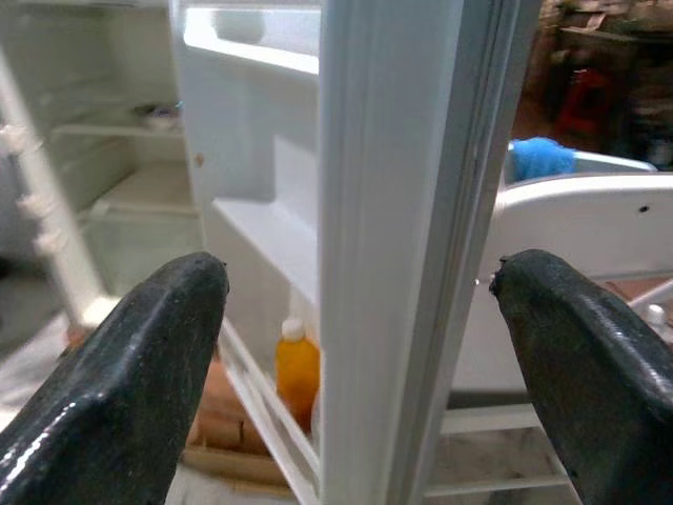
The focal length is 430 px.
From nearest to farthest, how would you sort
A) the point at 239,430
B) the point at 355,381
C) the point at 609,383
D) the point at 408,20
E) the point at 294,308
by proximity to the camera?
the point at 609,383 → the point at 408,20 → the point at 355,381 → the point at 294,308 → the point at 239,430

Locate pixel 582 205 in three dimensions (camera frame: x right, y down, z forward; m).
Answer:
(0.204, -0.034, 0.348)

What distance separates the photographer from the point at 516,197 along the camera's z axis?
334 millimetres

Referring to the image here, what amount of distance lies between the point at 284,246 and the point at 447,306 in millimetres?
197

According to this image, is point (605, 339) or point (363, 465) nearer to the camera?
point (605, 339)

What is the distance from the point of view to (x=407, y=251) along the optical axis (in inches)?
12.71

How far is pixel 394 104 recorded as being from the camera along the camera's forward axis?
0.842 feet

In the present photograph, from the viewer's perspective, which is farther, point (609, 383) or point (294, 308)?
point (294, 308)

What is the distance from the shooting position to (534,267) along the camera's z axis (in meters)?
0.087

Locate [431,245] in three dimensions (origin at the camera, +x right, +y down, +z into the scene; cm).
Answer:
(7.3, -0.1, 32.2)

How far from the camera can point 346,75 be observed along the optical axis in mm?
238

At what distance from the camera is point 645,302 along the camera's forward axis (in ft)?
1.897

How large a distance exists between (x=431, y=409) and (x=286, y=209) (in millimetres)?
274

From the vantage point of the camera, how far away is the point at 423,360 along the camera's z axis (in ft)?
1.256

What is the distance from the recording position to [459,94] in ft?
0.856

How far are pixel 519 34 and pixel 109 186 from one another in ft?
3.048

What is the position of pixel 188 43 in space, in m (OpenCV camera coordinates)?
(-0.159, -0.222, 0.463)

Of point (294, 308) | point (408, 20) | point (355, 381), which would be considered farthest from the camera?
point (294, 308)

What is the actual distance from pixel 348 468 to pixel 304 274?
0.699 feet

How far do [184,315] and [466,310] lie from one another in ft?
1.024

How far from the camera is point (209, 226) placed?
1.943ft

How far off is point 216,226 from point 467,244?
382 millimetres

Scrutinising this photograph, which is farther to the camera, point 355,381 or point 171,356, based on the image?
point 355,381
